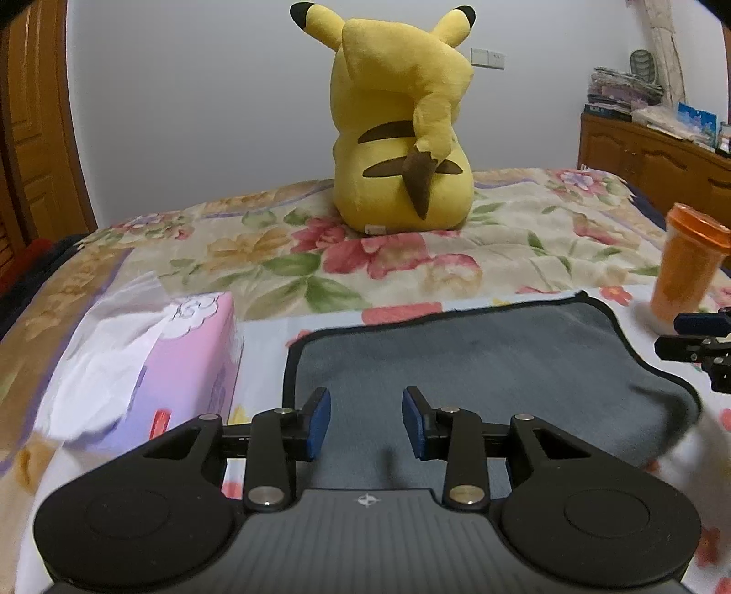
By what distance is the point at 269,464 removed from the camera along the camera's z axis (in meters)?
0.07

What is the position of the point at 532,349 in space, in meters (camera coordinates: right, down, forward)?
(0.128, 0.026, 0.246)

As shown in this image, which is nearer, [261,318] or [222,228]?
[261,318]

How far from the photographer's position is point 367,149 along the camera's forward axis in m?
0.45

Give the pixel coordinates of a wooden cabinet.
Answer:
(653,155)

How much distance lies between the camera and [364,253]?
44.3 centimetres

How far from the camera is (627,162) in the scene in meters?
1.09

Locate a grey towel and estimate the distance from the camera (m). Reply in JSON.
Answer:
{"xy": [479, 365], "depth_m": 0.235}

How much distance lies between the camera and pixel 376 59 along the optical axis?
34.9cm

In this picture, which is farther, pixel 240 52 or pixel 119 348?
pixel 240 52

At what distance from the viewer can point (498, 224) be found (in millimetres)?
517

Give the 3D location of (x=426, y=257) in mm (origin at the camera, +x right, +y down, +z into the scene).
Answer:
(75, -78, 436)

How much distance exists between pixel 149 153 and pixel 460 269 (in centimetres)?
146.7

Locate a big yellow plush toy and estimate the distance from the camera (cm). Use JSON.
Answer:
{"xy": [402, 119], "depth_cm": 42.1}

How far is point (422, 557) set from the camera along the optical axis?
4.4cm

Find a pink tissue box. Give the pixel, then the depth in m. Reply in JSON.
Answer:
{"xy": [182, 361], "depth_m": 0.181}

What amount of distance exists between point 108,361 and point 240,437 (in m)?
0.14

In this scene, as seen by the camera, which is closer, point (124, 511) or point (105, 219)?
point (124, 511)

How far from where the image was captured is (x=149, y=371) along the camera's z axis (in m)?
0.17

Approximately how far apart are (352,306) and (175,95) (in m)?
1.38

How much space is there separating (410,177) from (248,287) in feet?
0.83
